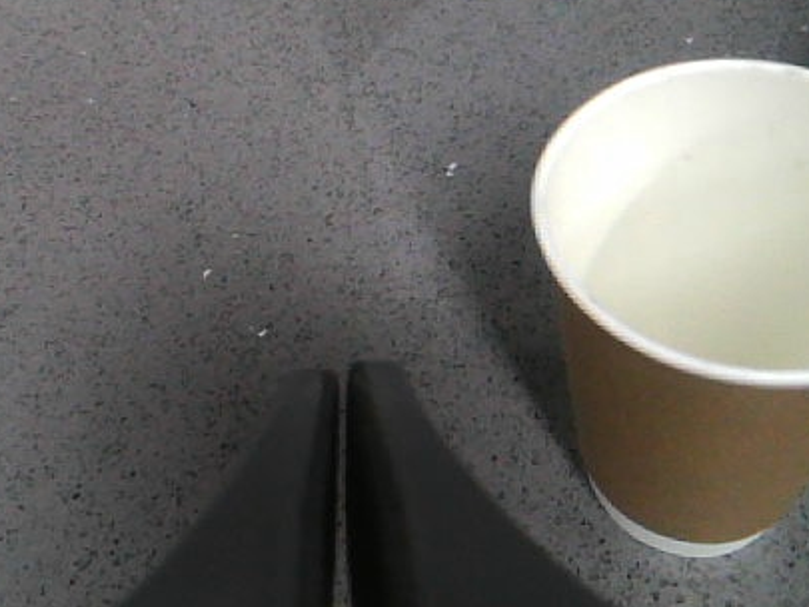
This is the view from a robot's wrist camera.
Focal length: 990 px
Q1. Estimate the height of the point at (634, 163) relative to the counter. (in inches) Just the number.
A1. 4.1

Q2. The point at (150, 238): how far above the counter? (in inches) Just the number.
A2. 0.0

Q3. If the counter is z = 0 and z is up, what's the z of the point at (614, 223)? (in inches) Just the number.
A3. 3.4

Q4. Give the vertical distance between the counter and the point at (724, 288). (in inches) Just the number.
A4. 2.5

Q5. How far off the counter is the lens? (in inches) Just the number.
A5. 12.0

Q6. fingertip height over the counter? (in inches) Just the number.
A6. 7.7

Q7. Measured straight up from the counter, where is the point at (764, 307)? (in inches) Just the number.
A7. 2.6

